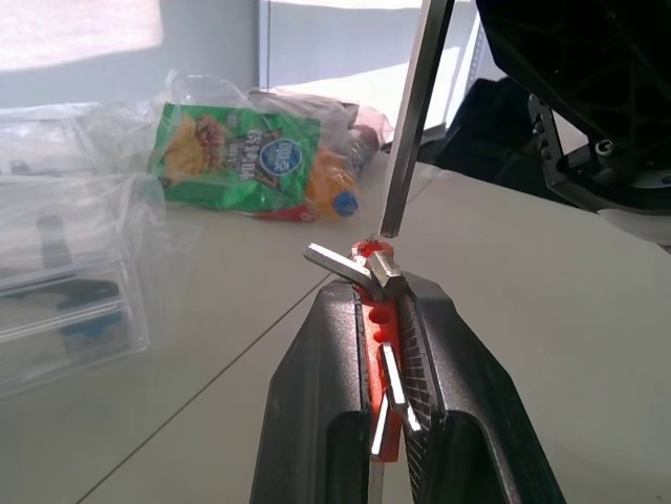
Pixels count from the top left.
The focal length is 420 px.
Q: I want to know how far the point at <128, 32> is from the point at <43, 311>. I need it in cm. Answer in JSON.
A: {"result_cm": 70.4}
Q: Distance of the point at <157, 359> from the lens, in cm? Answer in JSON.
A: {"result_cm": 31.1}
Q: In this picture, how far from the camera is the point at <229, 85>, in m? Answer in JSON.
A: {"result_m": 0.571}
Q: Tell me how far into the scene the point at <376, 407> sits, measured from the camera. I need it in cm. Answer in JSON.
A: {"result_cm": 6.9}
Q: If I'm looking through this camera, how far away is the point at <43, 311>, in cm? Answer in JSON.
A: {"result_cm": 28.4}
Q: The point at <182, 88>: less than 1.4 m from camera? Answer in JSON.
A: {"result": true}
